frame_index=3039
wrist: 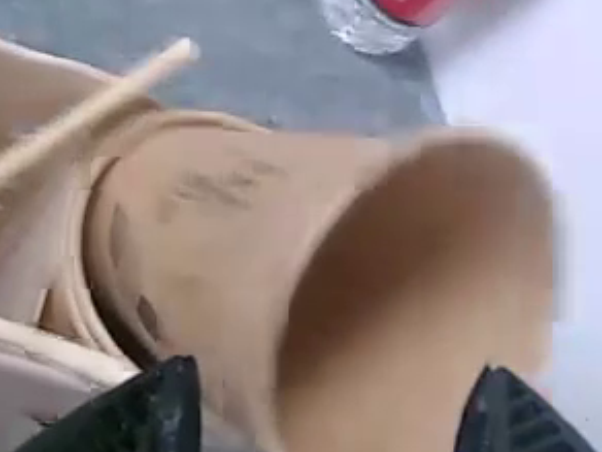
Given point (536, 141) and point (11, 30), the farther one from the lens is point (536, 141).
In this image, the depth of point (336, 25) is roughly 56.1 cm.
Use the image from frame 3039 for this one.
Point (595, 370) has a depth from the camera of 49.8 cm.
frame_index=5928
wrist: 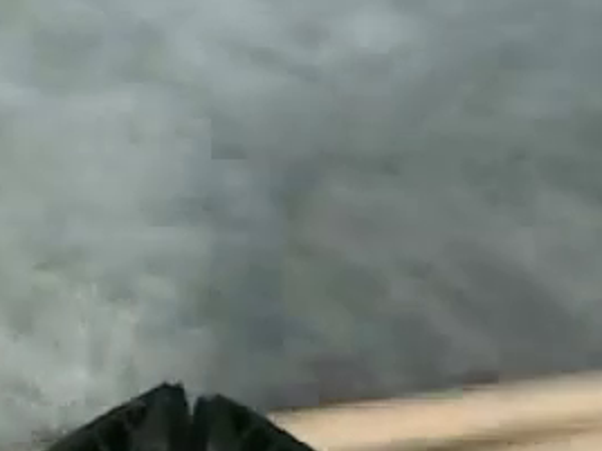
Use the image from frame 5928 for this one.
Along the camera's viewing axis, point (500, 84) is 14.1 cm out.
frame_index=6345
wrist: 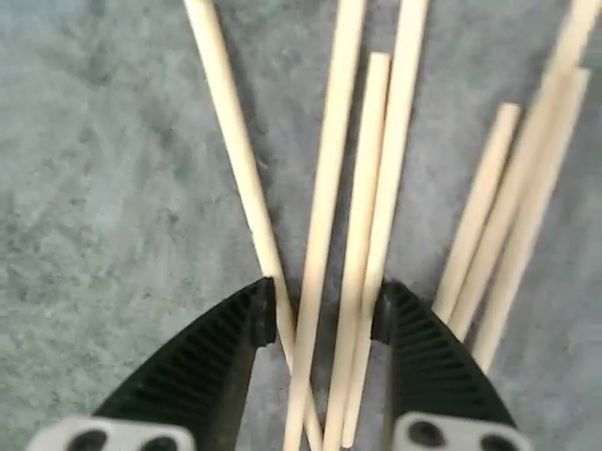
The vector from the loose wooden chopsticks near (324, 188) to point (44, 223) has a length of 8.1 cm.
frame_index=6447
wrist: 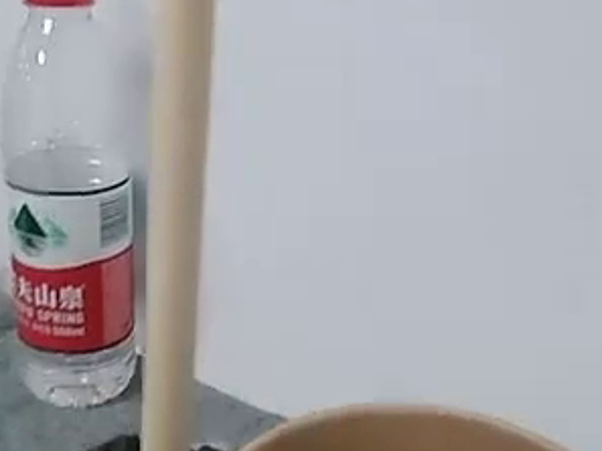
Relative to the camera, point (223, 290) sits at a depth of 48.8 cm.
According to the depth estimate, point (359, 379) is 45.9 cm from the camera.
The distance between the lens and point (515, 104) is 37.4 cm.
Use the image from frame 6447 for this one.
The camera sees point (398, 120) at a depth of 40.7 cm.
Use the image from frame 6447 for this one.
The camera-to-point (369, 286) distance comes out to 44.0 cm.
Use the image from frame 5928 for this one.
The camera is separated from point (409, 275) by 14.6 cm.
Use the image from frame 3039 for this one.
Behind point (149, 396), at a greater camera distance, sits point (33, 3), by 32.5 cm.
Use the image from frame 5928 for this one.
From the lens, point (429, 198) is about 14.4 cm away.
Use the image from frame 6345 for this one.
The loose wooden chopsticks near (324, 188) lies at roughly 12.1 cm from the camera.
